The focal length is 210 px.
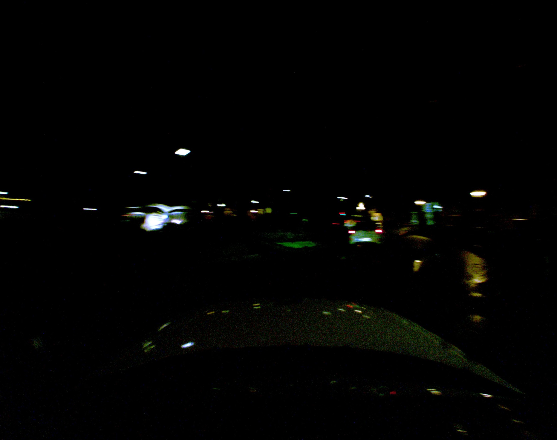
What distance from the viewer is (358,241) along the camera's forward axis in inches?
430

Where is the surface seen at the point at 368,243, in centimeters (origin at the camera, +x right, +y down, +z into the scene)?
(441, 124, 1063)

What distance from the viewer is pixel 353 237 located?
36.6ft

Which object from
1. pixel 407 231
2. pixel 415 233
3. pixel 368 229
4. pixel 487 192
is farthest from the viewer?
pixel 407 231

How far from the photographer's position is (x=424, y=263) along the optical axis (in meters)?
7.22

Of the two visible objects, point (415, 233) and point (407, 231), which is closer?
point (415, 233)

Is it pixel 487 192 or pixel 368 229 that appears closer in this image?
pixel 368 229

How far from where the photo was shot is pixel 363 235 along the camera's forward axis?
10.8m

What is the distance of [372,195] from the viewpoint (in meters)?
38.6

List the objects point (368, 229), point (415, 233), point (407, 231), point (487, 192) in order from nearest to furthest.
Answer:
1. point (368, 229)
2. point (487, 192)
3. point (415, 233)
4. point (407, 231)

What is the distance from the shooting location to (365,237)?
35.3 feet

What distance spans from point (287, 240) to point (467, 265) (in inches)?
314

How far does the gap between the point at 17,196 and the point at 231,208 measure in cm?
4059

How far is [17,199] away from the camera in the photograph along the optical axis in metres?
38.2

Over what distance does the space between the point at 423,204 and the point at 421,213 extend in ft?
3.73

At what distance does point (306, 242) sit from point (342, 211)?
3126 cm

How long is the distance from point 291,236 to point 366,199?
31.3 metres

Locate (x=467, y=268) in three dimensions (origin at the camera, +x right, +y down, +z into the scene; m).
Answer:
(5.87, 1.55, 6.62)

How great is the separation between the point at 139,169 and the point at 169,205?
44.3ft

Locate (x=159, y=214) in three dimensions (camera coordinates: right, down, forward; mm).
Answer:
(-12331, -466, 20859)

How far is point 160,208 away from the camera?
69.0 feet

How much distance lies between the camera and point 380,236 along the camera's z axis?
411 inches
